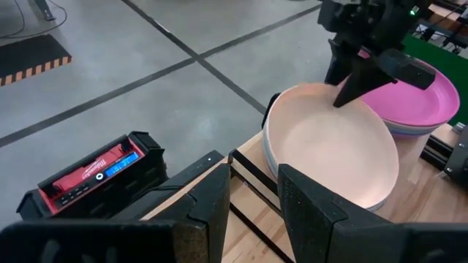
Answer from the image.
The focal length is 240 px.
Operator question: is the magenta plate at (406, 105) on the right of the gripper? yes
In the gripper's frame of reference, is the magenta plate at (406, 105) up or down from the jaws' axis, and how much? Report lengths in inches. 1.4 inches down
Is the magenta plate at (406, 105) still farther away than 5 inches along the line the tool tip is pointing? yes
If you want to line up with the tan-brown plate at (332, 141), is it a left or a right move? right
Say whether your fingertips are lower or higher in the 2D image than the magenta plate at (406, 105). lower
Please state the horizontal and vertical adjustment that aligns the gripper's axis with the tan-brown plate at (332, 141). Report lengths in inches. 4.9 inches right / 2.7 inches down
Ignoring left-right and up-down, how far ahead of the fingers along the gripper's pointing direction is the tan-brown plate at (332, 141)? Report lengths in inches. approx. 8.3 inches
